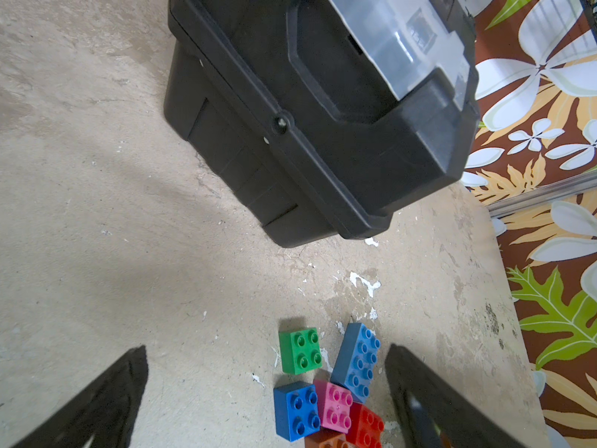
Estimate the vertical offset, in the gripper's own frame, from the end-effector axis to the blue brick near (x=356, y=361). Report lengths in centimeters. 14.2 centimeters down
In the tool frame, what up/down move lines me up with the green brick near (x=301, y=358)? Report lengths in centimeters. 10.9 centimeters down
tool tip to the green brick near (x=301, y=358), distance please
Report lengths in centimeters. ~13.8 centimeters
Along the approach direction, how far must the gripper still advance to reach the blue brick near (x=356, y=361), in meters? ~0.101 meters
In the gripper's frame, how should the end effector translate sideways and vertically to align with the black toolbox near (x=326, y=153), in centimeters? 3.6 centimeters to the right; 5.0 centimeters up
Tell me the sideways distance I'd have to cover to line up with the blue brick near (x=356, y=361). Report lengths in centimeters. 8.5 centimeters to the right
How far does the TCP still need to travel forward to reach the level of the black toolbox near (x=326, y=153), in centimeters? ~10.2 centimeters
